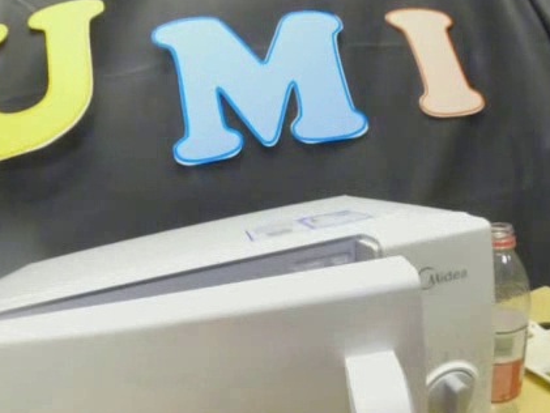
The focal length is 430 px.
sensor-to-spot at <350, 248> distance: 0.237 metres.
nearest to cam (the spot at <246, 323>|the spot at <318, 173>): The spot at <246, 323>.
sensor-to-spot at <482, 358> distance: 0.244 metres.
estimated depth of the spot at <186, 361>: 0.153 metres.
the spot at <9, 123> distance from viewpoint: 0.595 metres.
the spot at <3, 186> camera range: 0.580 metres.
